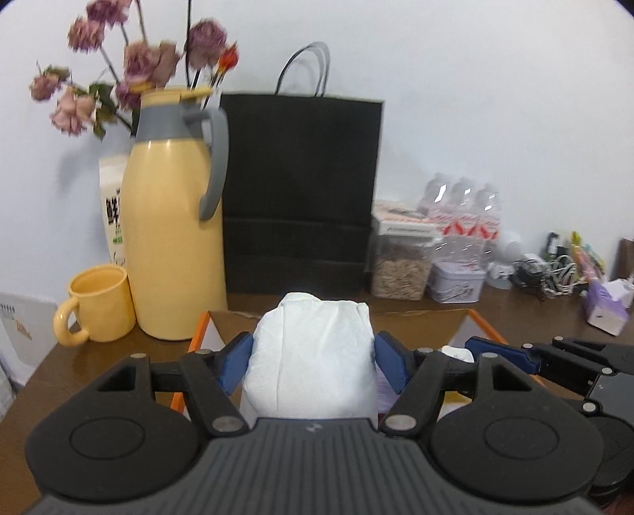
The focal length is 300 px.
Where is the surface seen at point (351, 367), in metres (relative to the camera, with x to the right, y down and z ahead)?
(0.017, 0.047, 0.130)

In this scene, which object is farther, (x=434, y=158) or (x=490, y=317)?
(x=434, y=158)

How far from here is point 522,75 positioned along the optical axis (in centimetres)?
46.0

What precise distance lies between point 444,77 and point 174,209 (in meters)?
0.556

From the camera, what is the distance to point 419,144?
0.531 meters

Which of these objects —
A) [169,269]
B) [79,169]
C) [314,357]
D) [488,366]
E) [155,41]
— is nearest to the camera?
[488,366]

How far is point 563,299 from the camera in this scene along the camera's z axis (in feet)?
1.803

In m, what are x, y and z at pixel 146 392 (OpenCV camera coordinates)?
(-0.049, 0.037, 0.069)

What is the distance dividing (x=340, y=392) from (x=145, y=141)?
1.082 feet

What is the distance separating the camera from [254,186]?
0.444 meters

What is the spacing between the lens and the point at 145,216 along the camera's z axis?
0.963 ft

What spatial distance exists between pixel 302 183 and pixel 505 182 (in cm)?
48.0

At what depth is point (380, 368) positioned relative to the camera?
0.421 ft

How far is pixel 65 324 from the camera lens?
263 millimetres

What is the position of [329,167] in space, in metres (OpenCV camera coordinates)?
(0.021, -0.147, 0.434)

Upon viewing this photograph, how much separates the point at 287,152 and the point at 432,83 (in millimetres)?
342

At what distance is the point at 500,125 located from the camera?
514 millimetres

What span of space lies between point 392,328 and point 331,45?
502 millimetres

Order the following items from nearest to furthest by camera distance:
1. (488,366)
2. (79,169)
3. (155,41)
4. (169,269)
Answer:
(488,366), (169,269), (155,41), (79,169)

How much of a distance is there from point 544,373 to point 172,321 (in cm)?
38.6

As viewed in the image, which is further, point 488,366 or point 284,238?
point 284,238

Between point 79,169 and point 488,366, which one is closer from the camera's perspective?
point 488,366

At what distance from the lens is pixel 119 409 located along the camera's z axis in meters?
0.055
